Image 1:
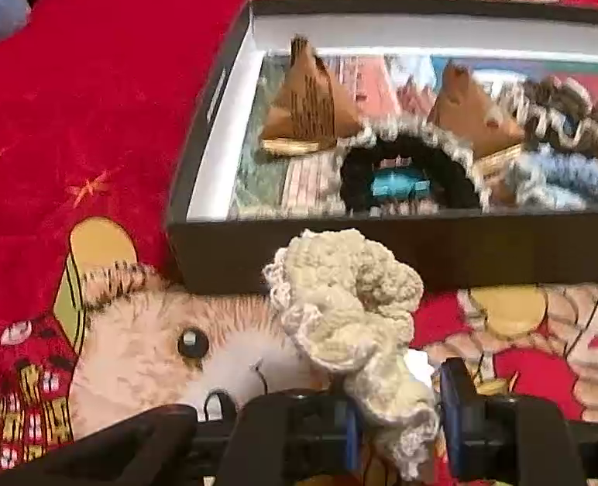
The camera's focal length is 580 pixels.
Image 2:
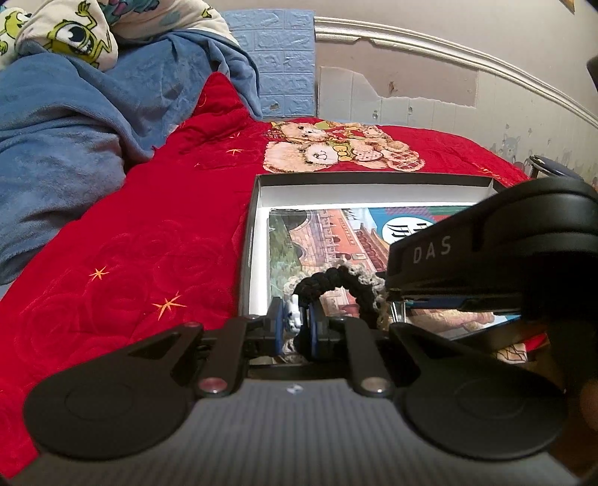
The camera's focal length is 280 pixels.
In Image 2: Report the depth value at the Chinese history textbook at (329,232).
259 mm

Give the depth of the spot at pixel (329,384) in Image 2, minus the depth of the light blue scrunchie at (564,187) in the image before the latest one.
-173 mm

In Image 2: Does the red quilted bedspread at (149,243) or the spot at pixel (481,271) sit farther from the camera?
the red quilted bedspread at (149,243)

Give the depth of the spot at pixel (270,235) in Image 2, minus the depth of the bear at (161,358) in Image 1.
47 mm

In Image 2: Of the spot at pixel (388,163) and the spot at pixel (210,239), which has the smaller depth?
the spot at pixel (210,239)

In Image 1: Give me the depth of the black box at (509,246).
198 mm

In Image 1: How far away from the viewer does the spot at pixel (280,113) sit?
269 mm

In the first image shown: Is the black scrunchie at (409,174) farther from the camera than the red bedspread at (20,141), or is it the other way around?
the red bedspread

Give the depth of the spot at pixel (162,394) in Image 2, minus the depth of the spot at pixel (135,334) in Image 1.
-161 mm

